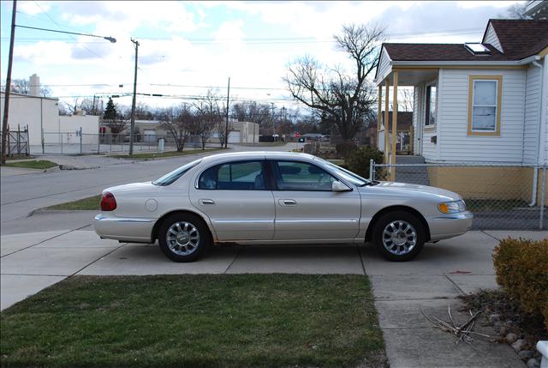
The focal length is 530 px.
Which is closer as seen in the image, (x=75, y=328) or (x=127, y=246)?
(x=75, y=328)

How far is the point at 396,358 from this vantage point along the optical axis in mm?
4168

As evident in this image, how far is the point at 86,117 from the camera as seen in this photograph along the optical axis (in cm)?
7156

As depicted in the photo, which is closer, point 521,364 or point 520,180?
point 521,364

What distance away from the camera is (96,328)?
4.93 meters

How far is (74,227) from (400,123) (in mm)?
36683

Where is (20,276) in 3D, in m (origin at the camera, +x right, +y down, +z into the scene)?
(-3.40, 1.24, 7.04)

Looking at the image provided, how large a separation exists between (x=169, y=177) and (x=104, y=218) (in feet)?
3.53

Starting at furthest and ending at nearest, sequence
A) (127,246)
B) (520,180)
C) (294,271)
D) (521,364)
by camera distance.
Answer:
1. (520,180)
2. (127,246)
3. (294,271)
4. (521,364)

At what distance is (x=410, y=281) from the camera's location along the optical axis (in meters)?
6.28

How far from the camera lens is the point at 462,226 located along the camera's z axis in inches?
288

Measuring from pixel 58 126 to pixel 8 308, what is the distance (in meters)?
61.0

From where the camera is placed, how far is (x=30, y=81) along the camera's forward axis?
65.8 metres

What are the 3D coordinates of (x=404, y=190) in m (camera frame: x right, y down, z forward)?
(1.83, 0.10, 7.34)

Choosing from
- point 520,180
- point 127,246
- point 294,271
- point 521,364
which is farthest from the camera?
point 520,180

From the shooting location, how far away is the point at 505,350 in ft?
13.9

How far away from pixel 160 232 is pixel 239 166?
1.44 metres

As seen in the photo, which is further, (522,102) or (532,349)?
(522,102)

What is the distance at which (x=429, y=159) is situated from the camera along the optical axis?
15.2 meters

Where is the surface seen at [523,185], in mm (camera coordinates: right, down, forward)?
(6225, 43, 13102)

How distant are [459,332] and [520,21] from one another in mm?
13186

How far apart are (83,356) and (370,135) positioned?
45475mm

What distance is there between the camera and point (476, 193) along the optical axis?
13414mm
